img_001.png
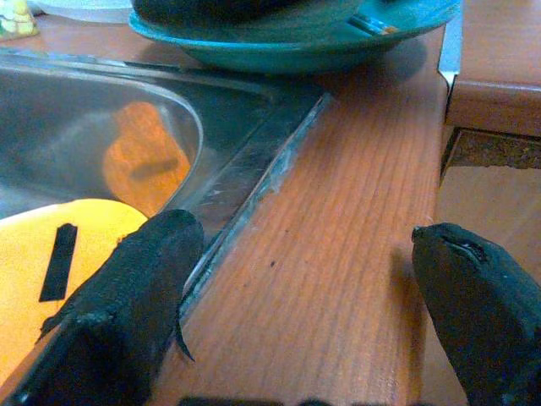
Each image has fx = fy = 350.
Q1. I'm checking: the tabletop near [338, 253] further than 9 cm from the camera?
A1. yep

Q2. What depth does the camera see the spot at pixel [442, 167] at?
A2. ~29.9 cm

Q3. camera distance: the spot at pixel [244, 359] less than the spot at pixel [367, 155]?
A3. yep

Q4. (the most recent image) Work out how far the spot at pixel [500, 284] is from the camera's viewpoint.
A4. ~6.7 cm

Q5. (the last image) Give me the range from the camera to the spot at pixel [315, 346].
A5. ~9.7 cm

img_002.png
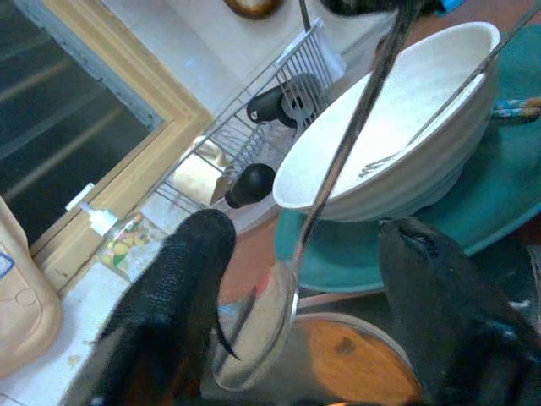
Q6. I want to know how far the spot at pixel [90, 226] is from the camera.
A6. ~51.4 cm

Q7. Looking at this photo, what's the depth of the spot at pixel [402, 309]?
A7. ~8.6 cm

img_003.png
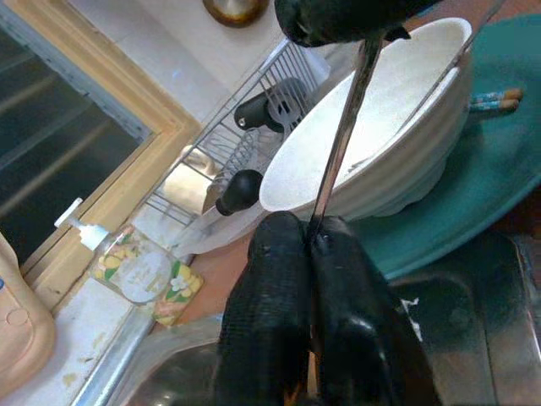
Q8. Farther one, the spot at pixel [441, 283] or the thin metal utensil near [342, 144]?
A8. the spot at pixel [441, 283]

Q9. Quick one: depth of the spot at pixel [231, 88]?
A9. ~83.4 cm

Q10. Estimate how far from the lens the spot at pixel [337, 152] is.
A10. ~8.7 cm

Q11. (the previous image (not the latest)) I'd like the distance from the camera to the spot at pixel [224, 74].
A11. ~80.8 cm

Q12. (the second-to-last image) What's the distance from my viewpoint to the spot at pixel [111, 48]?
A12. ~66.9 cm

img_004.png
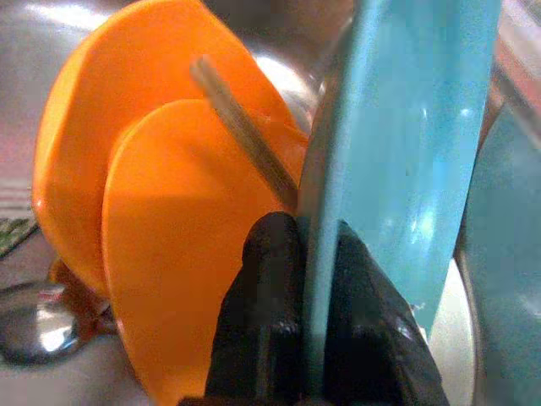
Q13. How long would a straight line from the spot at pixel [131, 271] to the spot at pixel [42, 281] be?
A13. ~4.9 cm

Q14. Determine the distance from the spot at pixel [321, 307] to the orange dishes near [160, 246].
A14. ~13.0 cm

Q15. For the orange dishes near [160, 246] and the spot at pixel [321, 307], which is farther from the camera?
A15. the orange dishes near [160, 246]

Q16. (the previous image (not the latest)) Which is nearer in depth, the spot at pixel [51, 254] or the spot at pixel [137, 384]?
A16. the spot at pixel [137, 384]

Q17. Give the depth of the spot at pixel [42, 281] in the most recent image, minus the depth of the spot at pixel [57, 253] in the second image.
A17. -31.2 cm

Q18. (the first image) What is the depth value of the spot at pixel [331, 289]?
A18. ~11.0 cm

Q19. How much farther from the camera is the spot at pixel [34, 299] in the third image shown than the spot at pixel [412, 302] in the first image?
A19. 32.5 cm

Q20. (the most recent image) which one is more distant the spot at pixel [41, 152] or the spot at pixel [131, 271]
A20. the spot at pixel [131, 271]

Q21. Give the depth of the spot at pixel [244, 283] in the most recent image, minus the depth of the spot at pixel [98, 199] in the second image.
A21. -50.2 cm

